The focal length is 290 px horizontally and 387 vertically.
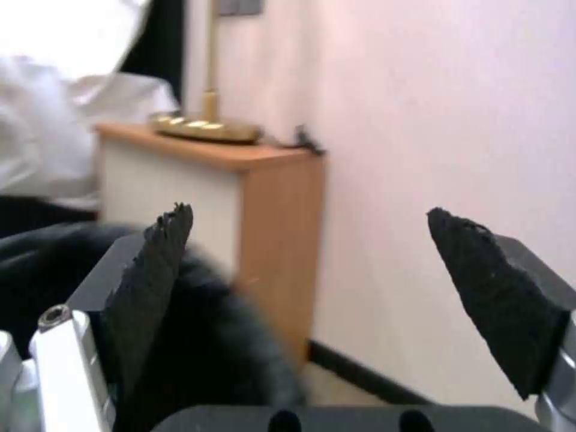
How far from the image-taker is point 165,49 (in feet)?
2.829

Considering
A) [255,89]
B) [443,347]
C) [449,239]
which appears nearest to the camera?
[449,239]

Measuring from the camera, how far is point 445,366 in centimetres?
64.5

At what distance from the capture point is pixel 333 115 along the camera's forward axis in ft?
2.309

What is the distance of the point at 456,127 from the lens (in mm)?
582

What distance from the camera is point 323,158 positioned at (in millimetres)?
670

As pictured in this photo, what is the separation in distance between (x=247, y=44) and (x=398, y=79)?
41.1 centimetres

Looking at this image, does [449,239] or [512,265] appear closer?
[512,265]

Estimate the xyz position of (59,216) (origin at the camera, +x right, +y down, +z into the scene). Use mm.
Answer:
(-505, -1, 640)

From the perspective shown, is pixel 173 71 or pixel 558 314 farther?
pixel 173 71

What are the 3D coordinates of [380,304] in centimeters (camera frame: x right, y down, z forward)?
(22.0, 15.8, 70.1)

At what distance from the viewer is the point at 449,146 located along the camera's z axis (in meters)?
0.592

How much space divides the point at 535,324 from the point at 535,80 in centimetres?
60.7

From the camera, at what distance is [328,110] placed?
27.90 inches

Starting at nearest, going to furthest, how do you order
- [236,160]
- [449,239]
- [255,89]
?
1. [449,239]
2. [236,160]
3. [255,89]

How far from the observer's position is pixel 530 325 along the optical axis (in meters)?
0.081

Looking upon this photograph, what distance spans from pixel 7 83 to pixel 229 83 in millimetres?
489

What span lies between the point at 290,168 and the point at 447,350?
46.1cm

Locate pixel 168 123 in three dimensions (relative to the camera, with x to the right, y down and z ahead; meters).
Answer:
(-0.222, -0.129, 0.537)

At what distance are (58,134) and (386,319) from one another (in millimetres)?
786

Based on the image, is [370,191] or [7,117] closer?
[7,117]

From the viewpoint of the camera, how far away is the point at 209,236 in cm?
48.1

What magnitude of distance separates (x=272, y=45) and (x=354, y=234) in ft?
1.384
